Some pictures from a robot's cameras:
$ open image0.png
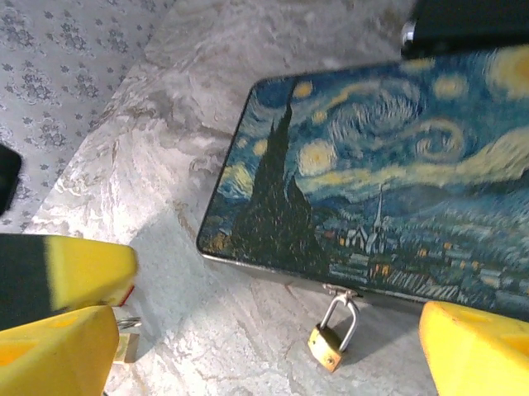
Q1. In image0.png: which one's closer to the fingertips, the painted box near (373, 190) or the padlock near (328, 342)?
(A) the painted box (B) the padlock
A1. A

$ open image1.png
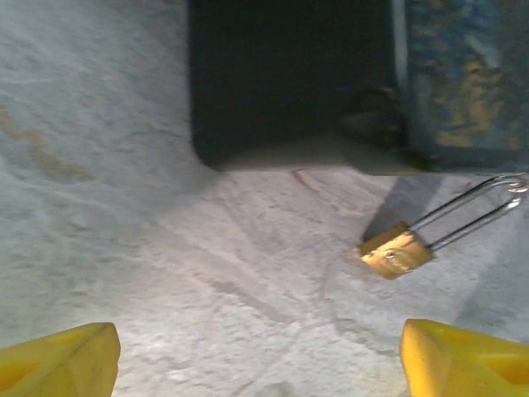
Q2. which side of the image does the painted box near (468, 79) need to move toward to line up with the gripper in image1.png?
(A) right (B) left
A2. B

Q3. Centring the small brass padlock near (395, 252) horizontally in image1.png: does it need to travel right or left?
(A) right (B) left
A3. B

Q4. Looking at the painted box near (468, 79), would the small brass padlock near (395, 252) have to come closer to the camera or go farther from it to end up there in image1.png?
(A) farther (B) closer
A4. B

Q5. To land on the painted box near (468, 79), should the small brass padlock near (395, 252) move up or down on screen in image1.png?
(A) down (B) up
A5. B

